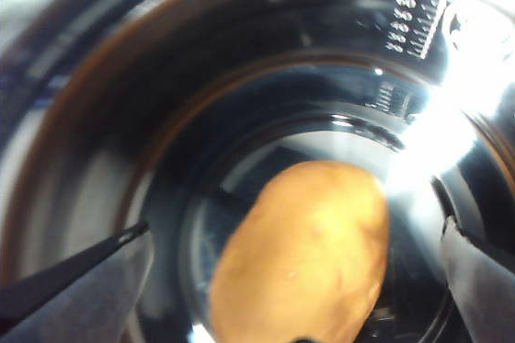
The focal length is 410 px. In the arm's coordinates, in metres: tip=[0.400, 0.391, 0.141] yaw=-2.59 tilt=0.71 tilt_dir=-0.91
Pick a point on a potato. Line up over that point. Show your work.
Potato: at (304, 265)
Spot straight below the gripper: (299, 236)
Gap right in the picture ≈ 0.001 m
Gap up in the picture ≈ -0.009 m
Picture right, in the arm's axes = (cos(yaw), sin(yaw)) = (cos(-2.59), sin(-2.59)) = (-0.852, -0.524)
Picture up, in the arm's axes = (-sin(yaw), cos(yaw)) = (0.524, -0.852)
Move = gap right * picture right + gap up * picture up = 0.001 * (-0.852, -0.524) + (-0.009) * (0.524, -0.852) = (-0.006, 0.007) m
Target = tip + move = (0.400, 0.391) + (-0.006, 0.007) = (0.394, 0.398) m
Distance to move = sqrt((-0.006)^2 + 0.007^2) = 0.009 m
Lined up to begin with (within 0.02 m)? 0.009 < 0.02, so yes
